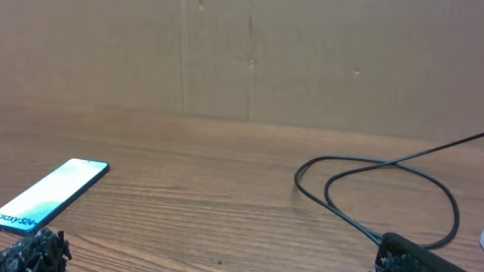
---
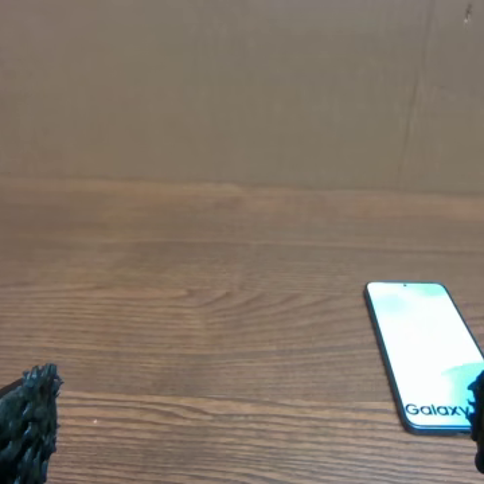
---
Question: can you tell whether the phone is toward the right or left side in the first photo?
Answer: Left

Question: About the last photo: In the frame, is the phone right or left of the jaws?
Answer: Right

